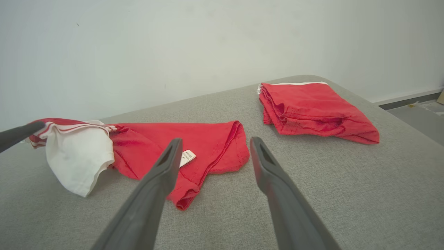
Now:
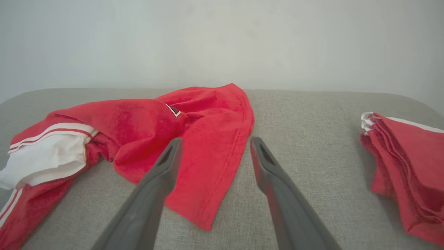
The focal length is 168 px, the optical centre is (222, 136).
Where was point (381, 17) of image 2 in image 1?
[270, 29]
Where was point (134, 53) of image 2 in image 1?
[98, 93]
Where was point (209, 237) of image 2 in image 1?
hidden
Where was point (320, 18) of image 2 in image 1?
[230, 39]
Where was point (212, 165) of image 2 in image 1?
[165, 138]
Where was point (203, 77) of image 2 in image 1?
[160, 99]
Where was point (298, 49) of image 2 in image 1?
[224, 63]
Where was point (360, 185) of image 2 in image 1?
[259, 124]
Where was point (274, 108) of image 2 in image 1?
[208, 101]
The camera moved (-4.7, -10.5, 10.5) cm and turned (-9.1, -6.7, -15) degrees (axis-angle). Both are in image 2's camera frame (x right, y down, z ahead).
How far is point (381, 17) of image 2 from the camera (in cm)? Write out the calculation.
In image 1: (270, 29)
Lens distortion: too large to triangulate
Estimated depth ≈ 36.2 cm
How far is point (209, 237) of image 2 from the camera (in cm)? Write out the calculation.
In image 1: hidden, so can't triangulate
Estimated depth ≈ 16.2 cm
